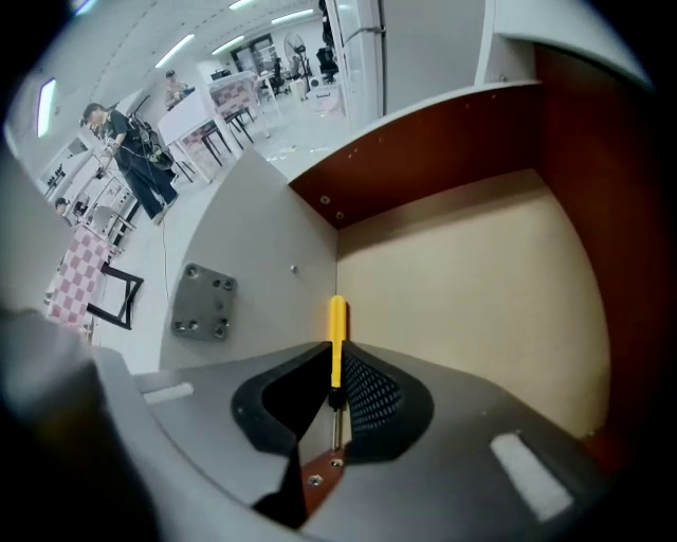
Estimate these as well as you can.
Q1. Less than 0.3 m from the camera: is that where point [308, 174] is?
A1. Yes.

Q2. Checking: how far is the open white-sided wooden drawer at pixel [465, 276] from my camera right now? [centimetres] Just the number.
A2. 12

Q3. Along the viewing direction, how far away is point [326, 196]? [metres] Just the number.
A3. 0.17

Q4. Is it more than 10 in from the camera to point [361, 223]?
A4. No.

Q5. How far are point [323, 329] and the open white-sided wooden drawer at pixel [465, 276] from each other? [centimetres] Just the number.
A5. 14

